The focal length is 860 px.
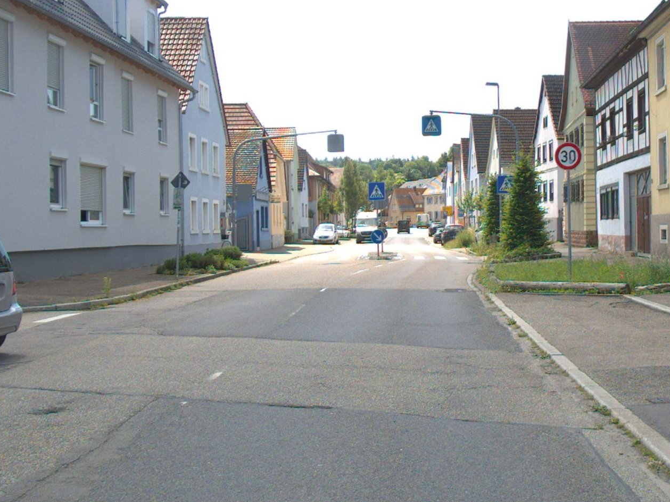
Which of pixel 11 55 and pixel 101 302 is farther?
pixel 11 55

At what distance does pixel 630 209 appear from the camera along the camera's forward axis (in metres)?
31.7

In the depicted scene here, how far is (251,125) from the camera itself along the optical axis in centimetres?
5827

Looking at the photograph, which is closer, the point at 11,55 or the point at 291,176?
the point at 11,55

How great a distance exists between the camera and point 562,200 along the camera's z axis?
52341mm

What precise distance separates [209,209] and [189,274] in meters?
13.5

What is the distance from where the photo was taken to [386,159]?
122ft

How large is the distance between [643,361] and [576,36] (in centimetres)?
3796

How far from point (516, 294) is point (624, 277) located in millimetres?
2360

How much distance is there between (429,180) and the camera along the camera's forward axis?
37.0 m

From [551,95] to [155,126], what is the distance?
31007mm

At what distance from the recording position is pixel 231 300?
698 inches

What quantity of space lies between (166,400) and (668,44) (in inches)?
866

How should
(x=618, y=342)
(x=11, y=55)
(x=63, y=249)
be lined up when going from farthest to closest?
(x=63, y=249), (x=11, y=55), (x=618, y=342)

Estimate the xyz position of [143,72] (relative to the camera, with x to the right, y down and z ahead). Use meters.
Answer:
(-6.53, -5.86, 30.07)

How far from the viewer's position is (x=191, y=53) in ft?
121

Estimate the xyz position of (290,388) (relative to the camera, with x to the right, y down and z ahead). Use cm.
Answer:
(-41, 122, 817)

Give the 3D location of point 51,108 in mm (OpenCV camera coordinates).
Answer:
(-7414, -3572, 23235)

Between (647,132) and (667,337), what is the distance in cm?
1898

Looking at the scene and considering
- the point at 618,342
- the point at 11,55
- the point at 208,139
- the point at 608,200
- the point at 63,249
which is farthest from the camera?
the point at 208,139

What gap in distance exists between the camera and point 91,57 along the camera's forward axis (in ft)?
84.3

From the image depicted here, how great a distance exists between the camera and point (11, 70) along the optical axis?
2138cm
